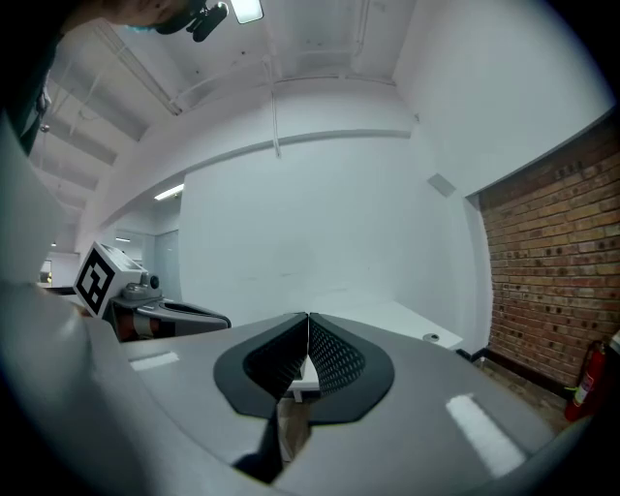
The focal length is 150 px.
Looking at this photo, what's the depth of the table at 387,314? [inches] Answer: 28.7 inches.
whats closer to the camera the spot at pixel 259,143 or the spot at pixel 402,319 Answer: The spot at pixel 402,319.
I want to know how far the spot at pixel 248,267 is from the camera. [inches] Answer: 39.6 inches.
